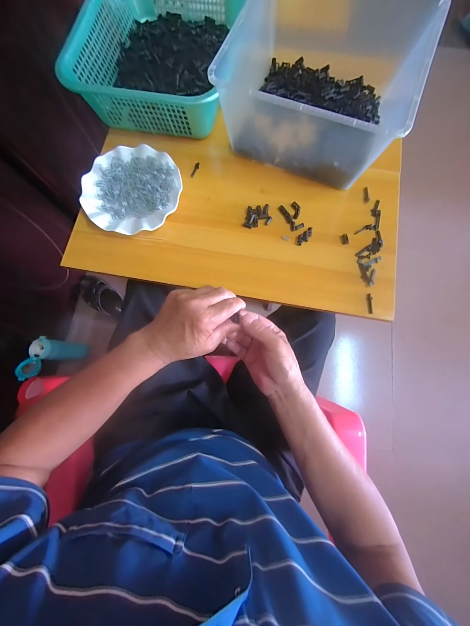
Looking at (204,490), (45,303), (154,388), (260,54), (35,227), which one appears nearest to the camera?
(204,490)

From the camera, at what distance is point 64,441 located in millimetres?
293

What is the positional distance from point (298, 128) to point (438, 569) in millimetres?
1633

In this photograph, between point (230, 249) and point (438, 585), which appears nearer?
point (230, 249)

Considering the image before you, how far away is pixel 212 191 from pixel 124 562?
519mm

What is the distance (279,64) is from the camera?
0.527 metres

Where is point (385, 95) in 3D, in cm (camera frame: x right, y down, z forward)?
(30.3, -43.8, 49.7)

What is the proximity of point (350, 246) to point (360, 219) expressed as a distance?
6.0 centimetres

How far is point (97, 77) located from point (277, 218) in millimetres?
465

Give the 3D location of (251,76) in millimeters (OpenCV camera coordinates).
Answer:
(33, -465, 485)

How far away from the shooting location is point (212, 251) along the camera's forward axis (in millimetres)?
462

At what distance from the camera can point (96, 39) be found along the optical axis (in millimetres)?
483

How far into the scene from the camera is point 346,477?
1.043ft

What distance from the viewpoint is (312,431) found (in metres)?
0.326

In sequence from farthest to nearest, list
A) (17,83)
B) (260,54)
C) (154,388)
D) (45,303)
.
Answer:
(45,303)
(17,83)
(260,54)
(154,388)

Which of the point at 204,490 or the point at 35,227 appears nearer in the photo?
the point at 204,490

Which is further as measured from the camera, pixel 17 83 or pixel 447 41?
pixel 447 41

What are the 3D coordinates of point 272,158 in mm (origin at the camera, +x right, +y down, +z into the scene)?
(73, -302, 481)

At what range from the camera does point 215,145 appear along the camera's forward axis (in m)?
0.502

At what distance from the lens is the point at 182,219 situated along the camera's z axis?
461 millimetres

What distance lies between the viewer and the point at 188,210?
0.462 metres

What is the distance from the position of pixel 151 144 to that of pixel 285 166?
10.72 inches

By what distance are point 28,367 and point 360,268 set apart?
848 mm
